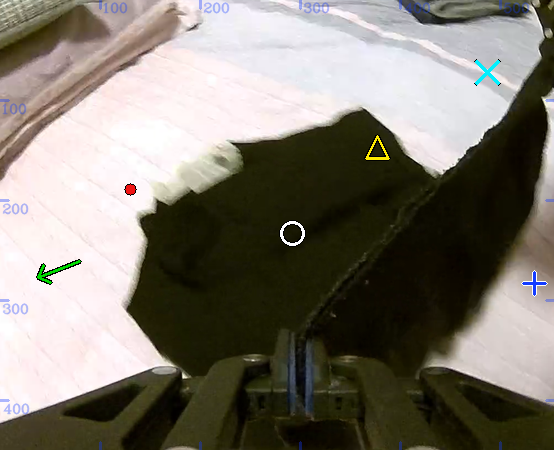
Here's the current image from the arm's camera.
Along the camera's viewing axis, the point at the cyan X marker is 25 inches out.
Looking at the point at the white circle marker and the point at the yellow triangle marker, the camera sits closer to the point at the white circle marker.
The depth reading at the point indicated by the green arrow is 17 inches.
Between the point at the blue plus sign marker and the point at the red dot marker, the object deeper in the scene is the point at the red dot marker.
